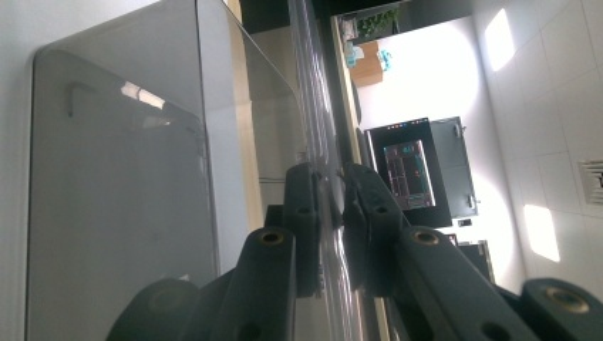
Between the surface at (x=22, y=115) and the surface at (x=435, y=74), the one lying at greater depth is the surface at (x=435, y=74).
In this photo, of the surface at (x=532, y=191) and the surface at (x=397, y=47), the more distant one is the surface at (x=397, y=47).
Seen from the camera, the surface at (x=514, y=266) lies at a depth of 3.8 m.
